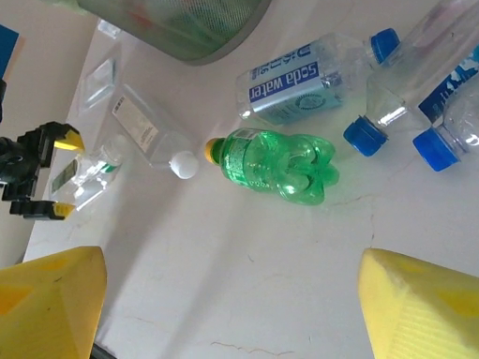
I'm curious how wide the labelled bottle near [306, 82] is. Answer in inches. Digits only.

2.5

The labelled bottle near [306, 82] length, in inches? Digits only.

6.4

Looking at the green bottle near [262, 161], how wide is it, in inches? Digits only.

2.1

Which is nearest the camera out of the yellow cap near [211, 143] and the labelled bottle near [306, 82]?

labelled bottle

